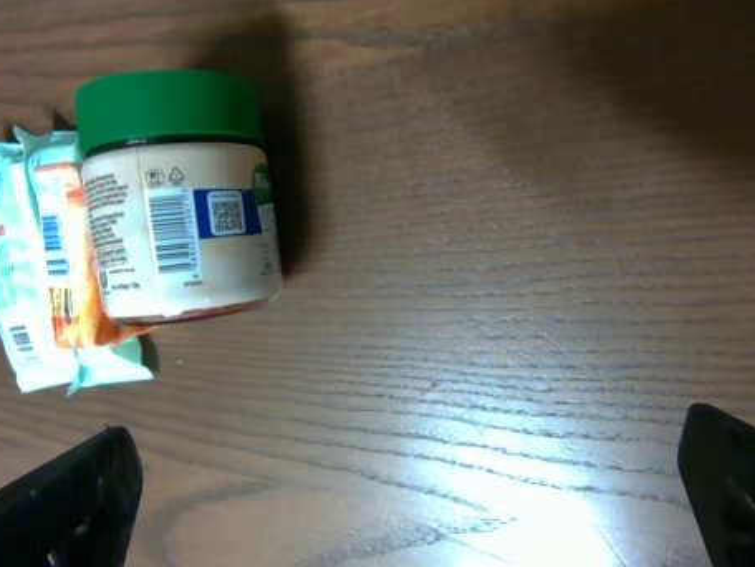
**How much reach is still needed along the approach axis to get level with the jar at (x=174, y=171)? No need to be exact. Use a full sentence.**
Counting only the direction the gripper points, the jar at (x=174, y=171) is ahead of the jaw tips by 10 centimeters.

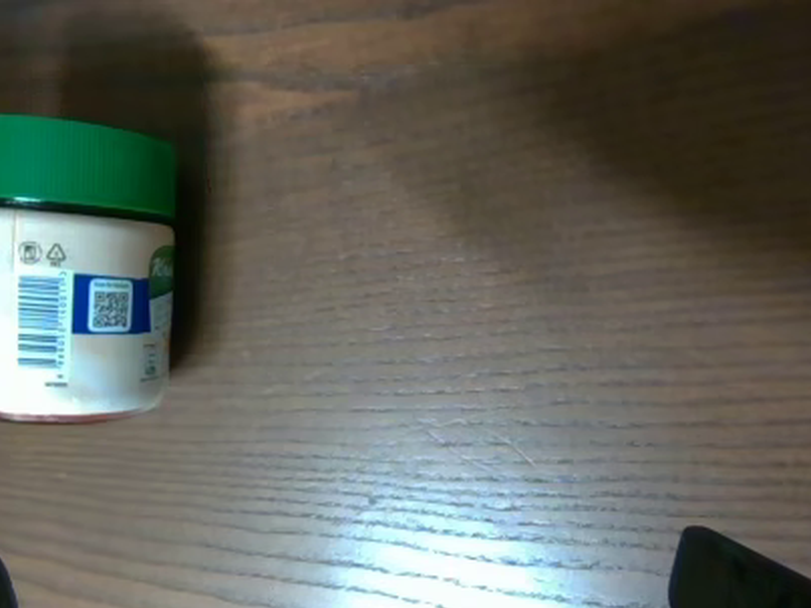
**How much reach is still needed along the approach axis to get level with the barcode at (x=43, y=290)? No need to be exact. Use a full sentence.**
Counting only the direction the gripper points, the barcode at (x=43, y=290) is ahead of the jaw tips by 10 centimeters.

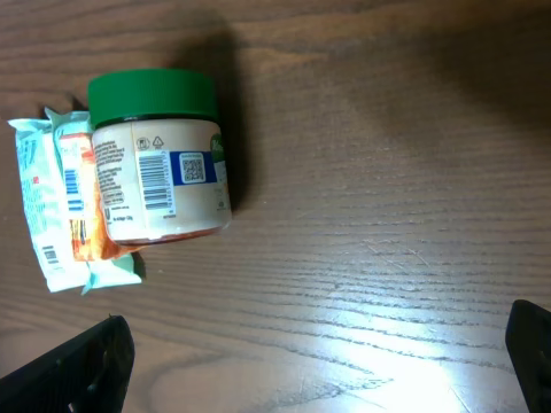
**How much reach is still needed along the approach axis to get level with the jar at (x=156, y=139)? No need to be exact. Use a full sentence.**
Counting only the direction the gripper points, the jar at (x=156, y=139) is ahead of the jaw tips by 10 centimeters.

